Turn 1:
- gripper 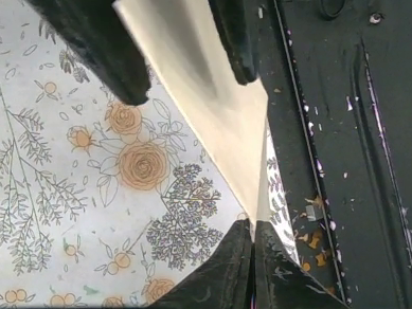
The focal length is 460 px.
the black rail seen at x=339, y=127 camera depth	373 millimetres.
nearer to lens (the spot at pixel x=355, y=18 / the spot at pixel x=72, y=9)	The spot at pixel x=72, y=9.
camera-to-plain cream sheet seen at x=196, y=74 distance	119 millimetres.
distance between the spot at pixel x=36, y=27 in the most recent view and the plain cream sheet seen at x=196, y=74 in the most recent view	316 millimetres.
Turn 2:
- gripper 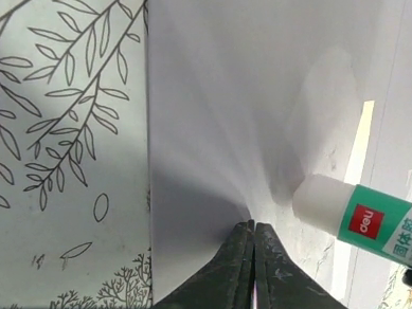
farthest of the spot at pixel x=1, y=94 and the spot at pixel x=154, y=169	The spot at pixel x=154, y=169.
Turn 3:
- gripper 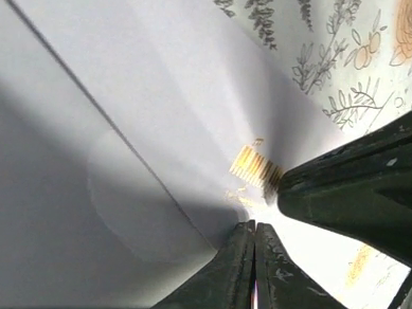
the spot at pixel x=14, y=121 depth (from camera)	88 millimetres.
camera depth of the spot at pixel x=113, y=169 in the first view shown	380 millimetres.
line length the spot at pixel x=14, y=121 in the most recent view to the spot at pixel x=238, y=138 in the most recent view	65 millimetres.
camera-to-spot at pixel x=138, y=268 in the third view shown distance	123 millimetres.
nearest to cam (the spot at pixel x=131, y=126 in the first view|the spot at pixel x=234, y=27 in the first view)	The spot at pixel x=234, y=27 in the first view.
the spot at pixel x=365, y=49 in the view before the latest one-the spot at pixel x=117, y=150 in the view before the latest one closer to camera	The spot at pixel x=117, y=150 in the view before the latest one.
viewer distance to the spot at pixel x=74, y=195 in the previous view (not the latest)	111 millimetres.
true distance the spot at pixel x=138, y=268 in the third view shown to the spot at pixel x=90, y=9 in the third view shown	66 millimetres.
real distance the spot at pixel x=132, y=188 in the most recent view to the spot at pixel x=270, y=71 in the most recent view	54 millimetres.
